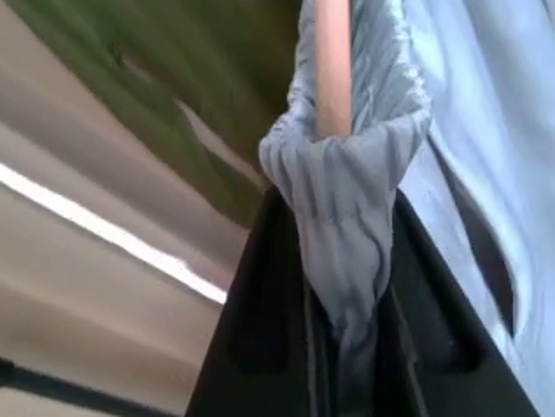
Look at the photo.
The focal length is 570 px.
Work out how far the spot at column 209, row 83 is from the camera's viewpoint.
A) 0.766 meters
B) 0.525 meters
B
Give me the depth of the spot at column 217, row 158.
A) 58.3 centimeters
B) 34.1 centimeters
A
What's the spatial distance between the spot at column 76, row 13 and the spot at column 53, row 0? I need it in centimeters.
1.8 centimeters
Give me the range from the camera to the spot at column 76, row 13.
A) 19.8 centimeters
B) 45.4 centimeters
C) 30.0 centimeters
B
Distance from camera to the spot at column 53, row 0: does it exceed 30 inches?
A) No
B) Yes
A
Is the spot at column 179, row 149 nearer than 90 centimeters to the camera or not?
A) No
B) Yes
B
